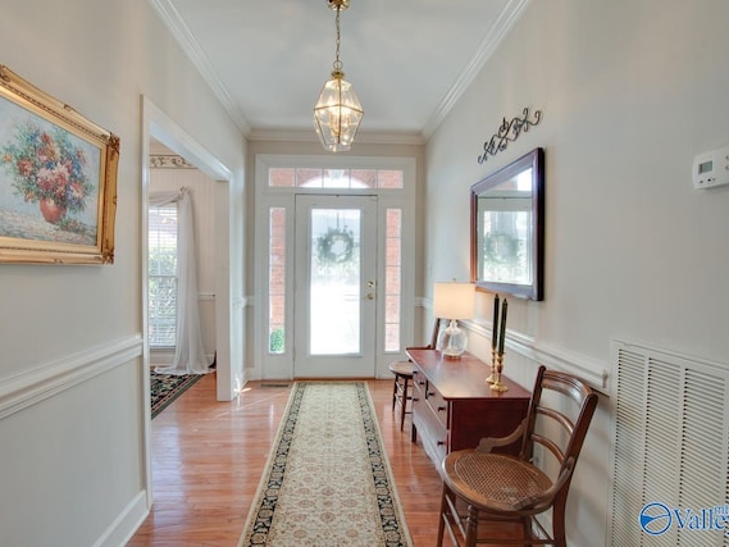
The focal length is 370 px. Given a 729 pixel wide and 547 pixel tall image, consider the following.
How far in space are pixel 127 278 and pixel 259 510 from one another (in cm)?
143

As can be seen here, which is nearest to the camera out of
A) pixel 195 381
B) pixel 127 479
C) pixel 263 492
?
pixel 127 479

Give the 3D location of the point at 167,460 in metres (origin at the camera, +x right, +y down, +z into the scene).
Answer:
(-1.37, 1.30, 2.53)

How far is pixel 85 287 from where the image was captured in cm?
150

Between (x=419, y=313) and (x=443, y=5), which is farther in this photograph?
(x=419, y=313)

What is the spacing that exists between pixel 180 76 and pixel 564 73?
2.27 metres

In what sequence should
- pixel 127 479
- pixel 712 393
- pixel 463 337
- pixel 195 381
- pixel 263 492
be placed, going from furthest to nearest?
1. pixel 195 381
2. pixel 463 337
3. pixel 263 492
4. pixel 127 479
5. pixel 712 393

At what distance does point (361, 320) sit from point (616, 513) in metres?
3.10

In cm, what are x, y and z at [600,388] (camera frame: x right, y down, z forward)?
(91, 45, 147)

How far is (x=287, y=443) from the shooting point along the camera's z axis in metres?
2.77

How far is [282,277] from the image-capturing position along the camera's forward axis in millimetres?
4231

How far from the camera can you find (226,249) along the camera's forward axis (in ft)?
11.5

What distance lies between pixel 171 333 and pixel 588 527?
471 centimetres

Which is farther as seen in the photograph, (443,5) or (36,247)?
(443,5)

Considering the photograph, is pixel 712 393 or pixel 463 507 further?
pixel 463 507

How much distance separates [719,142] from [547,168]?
839 millimetres

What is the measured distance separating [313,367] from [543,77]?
352cm

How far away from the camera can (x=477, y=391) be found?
1.93m

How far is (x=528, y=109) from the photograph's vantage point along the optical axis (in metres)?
2.03

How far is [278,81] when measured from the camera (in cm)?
302

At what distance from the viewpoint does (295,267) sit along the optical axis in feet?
13.8

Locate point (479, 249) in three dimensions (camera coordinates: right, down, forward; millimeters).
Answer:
(793, -168, 2592)

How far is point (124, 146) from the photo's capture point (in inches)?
70.2
